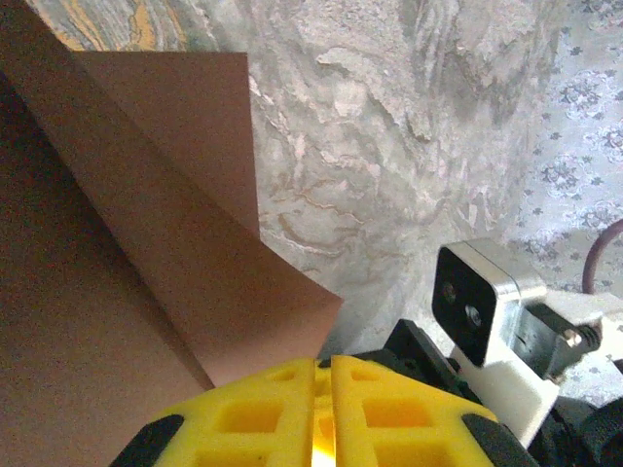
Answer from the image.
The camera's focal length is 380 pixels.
The distance from the camera to the paper at (147, 243) is 9.4 cm.
Depth-wise, the point at (404, 321) exceeds the point at (179, 393) by 9.5 cm.
The z-distance from the camera to the point at (353, 251) is 19.8 cm.
As the crow flies, the point at (72, 236) to the paper at (147, 243) is 1.7 cm.
